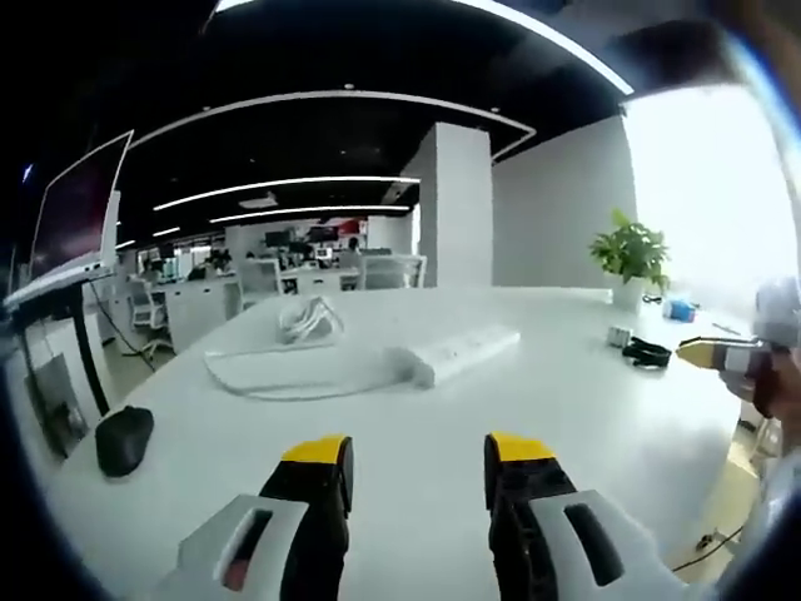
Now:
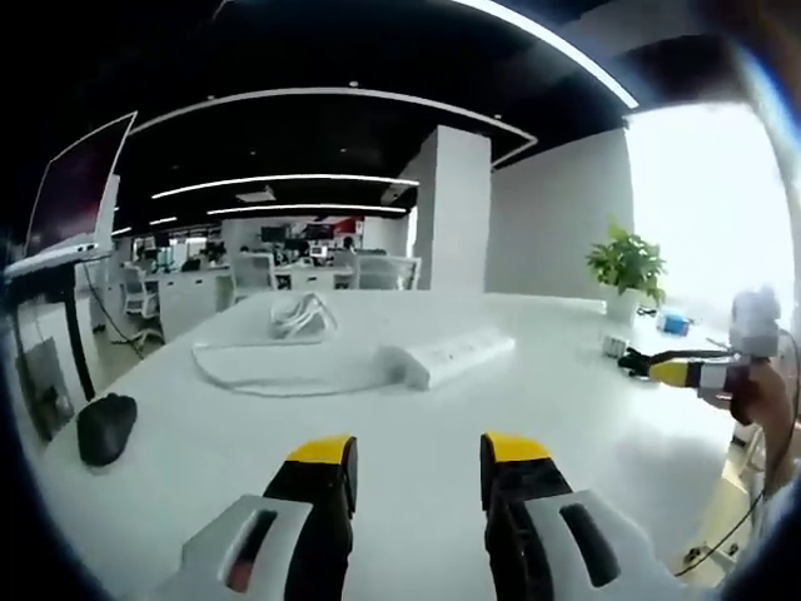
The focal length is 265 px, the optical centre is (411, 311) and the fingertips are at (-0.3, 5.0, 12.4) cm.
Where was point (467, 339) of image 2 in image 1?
[473, 336]
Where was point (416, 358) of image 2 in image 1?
[421, 357]
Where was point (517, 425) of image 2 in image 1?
[522, 421]
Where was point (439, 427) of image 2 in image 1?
[445, 424]
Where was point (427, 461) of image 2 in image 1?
[432, 457]
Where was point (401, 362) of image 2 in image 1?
[407, 361]
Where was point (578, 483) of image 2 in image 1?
[582, 483]
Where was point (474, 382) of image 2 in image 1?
[480, 378]
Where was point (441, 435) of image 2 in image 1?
[446, 431]
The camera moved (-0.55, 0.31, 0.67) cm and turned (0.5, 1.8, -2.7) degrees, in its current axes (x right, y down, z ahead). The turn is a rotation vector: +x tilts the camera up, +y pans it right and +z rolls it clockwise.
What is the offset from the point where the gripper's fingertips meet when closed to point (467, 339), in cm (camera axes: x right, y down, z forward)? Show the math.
Match in image 1: (473, 336)
Lens distortion: small
With the camera's turn undone = (473, 336) rotated by (-0.5, -1.8, 2.7) degrees = (463, 341)
Disparity in x = 463 - 467 = -4 px, too small to triangulate
Depth: about 35.9 cm
Right of the camera: about 7.8 cm
Down from the camera: about 3.9 cm
Offset = (right, down, depth) - fingertips = (7.8, 3.9, 35.9) - (-0.3, 5.0, 12.4) = (8.1, -1.1, 23.5) cm
Is that point where the fingertips would close? no
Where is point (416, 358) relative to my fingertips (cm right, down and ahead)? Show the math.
Match in image 1: (421, 357)
Lens distortion: small
With the camera's turn undone = (421, 357) rotated by (-0.5, -1.8, 2.7) degrees = (410, 360)
Disparity in x = 410 - 416 = -6 px, too small to triangulate
Depth: about 29.1 cm
Right of the camera = (x - centre x) * depth / focal length = (416 - 411) * 29.1 / 265 = 0.5 cm
Down from the camera = (y - centre y) * depth / focal length = (358 - 311) * 29.1 / 265 = 5.2 cm
Offset = (right, down, depth) - fingertips = (0.5, 5.2, 29.1) - (-0.3, 5.0, 12.4) = (0.8, 0.2, 16.7) cm
Is that point where the fingertips would close? no
